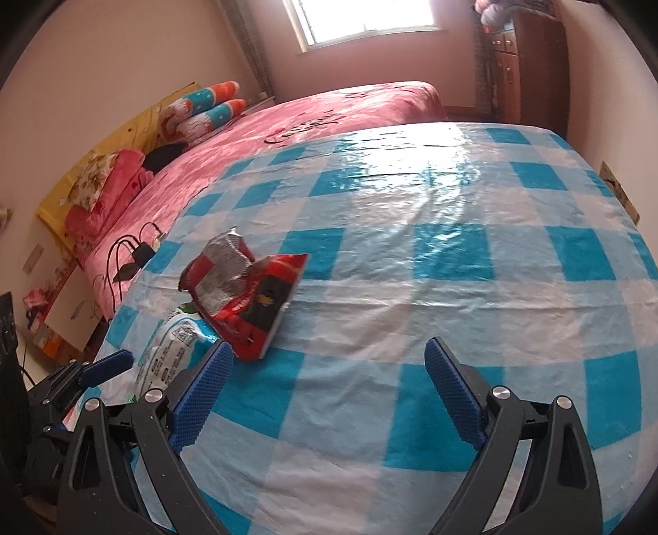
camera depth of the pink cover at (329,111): 0.89 m.
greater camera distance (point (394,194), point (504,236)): Point (394,194).
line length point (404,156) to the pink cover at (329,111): 0.81 m.
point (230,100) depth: 1.67 m.
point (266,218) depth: 0.26 m.
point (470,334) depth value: 0.12 m.
